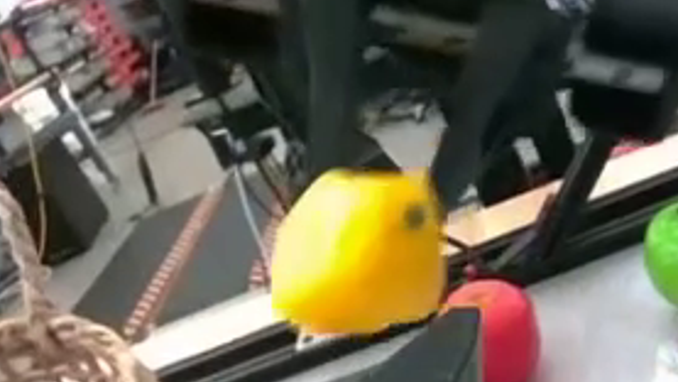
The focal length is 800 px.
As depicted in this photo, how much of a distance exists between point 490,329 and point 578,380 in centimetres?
6.8

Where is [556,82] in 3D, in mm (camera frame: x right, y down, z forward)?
(73, -37, 258)

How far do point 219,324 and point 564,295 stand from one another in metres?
0.375

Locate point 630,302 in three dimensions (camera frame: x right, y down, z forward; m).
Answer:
(0.211, 0.082, 0.548)

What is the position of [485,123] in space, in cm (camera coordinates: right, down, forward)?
(4.6, -2.1, 24.6)

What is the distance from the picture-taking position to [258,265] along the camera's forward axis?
3.172 m

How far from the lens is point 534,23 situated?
25.0 centimetres

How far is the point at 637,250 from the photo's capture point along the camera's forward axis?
600 mm

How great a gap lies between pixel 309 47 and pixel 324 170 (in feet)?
0.136

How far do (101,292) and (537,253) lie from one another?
3.253m

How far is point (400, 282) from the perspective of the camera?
8.71 inches

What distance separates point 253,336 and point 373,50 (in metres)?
0.518

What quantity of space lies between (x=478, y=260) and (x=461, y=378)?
59.9 cm

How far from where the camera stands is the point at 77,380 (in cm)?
48.9

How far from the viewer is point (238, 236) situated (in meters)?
3.516

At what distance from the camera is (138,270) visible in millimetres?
3690

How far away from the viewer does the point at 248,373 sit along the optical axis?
2.305ft

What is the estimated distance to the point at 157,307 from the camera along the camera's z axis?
323.8 cm
